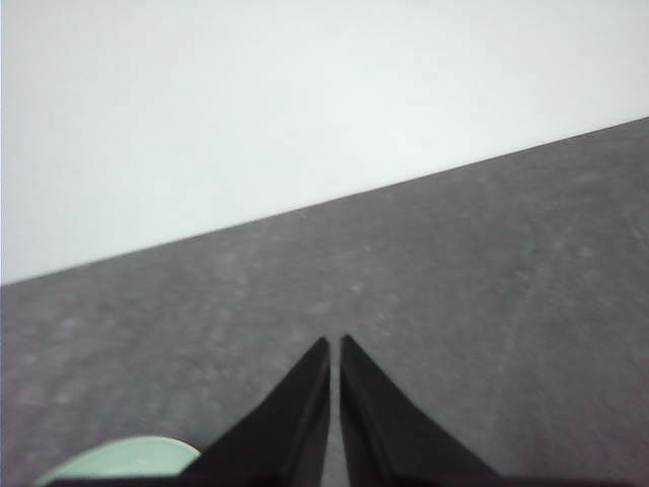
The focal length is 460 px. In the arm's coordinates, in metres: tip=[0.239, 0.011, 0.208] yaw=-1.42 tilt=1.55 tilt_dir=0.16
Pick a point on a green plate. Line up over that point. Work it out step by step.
Green plate: at (138, 456)
Going straight down, the gripper lands: below the image
Error right in the image ≈ -0.209 m
Error up in the image ≈ 0.158 m
Image right, in the arm's axes = (cos(yaw), sin(yaw)) = (cos(-1.42), sin(-1.42)) = (0.150, -0.989)
Image up, in the arm's axes = (-sin(yaw), cos(yaw)) = (0.989, 0.150)
Move = error right × image right + error up × image up = -0.209 × (0.150, -0.989) + 0.158 × (0.989, 0.150) = (0.125, 0.230) m
Goal = tip + move = (0.239, 0.011) + (0.125, 0.230) = (0.364, 0.241) m
Length of the move = √(0.125² + 0.230²) = 0.262 m
Lined up to begin with (within 0.02 m)? 0.262 ≥ 0.02, so no
